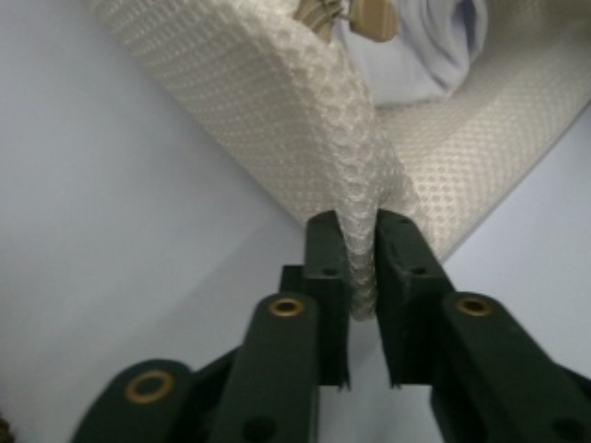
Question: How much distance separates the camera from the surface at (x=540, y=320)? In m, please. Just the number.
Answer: 0.118

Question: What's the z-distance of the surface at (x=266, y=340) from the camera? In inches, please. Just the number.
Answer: 2.4

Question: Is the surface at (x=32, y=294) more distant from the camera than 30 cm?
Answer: No

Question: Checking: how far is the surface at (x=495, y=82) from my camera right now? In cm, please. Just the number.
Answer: 15.6

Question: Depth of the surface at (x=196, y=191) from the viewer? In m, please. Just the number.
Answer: 0.133

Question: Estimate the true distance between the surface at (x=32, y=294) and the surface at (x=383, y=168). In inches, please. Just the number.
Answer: 4.1

